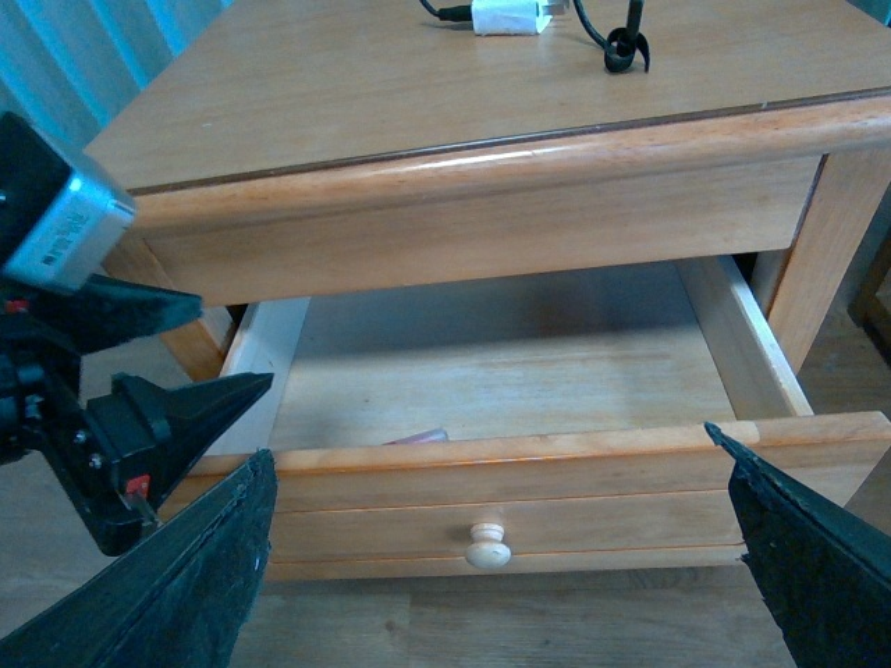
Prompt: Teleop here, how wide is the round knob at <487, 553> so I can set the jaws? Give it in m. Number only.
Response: 0.020

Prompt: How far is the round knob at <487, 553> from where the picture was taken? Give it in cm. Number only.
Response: 29.4

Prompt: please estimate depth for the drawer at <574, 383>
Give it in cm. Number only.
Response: 41.9

